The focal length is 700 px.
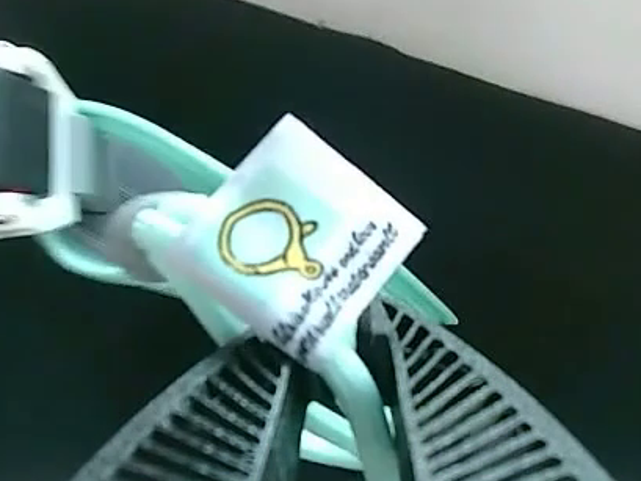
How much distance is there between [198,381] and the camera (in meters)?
0.108

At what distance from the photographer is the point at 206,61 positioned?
566 millimetres

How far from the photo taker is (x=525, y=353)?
0.384 m

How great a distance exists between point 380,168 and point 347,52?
0.413 ft

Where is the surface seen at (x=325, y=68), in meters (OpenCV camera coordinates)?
(0.003, -0.134, 0.545)

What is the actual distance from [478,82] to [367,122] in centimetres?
9.1

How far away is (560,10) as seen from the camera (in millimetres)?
464

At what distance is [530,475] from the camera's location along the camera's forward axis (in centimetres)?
8.8

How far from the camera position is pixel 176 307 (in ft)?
1.414

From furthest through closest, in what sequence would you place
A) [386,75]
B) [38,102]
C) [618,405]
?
[386,75] → [618,405] → [38,102]

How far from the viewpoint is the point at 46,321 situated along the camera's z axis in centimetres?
43.9

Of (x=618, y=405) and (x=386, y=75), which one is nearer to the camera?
(x=618, y=405)

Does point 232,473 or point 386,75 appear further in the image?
point 386,75

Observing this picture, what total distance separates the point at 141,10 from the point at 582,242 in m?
0.419

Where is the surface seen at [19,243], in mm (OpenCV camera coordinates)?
(-190, 1, 478)

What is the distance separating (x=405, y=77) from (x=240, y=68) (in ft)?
0.427

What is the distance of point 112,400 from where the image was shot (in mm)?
403
